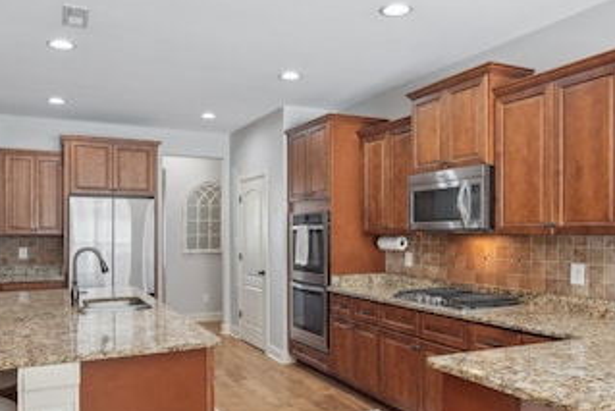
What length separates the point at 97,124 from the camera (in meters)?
6.08

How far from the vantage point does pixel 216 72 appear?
14.2 ft

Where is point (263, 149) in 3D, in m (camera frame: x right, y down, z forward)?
(-0.52, -0.61, 5.94)

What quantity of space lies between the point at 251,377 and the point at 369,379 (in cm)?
125

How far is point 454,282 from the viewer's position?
414cm

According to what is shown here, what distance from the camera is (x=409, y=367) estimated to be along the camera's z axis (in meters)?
3.68

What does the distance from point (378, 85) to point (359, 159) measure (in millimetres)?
674

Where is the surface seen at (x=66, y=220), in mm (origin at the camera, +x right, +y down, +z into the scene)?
(-2534, 170, 5377)

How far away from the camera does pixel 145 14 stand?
3167mm

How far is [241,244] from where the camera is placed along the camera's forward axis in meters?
6.42

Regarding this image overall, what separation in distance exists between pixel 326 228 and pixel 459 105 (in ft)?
5.39

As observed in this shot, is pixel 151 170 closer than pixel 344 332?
No

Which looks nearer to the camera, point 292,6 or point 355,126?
point 292,6

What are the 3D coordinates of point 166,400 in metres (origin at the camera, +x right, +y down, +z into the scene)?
(-0.63, 0.87, 2.27)

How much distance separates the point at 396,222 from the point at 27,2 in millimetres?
3035

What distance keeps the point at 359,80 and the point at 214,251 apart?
13.6 feet

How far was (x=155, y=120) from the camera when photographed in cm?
602

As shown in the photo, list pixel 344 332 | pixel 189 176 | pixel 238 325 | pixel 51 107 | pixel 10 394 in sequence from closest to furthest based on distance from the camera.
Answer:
1. pixel 10 394
2. pixel 344 332
3. pixel 51 107
4. pixel 238 325
5. pixel 189 176

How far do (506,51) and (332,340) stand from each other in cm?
265

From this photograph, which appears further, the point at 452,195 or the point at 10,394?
the point at 452,195

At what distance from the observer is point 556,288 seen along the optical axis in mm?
3381

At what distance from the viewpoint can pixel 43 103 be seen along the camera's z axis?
5.14m

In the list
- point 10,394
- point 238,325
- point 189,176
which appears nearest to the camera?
point 10,394
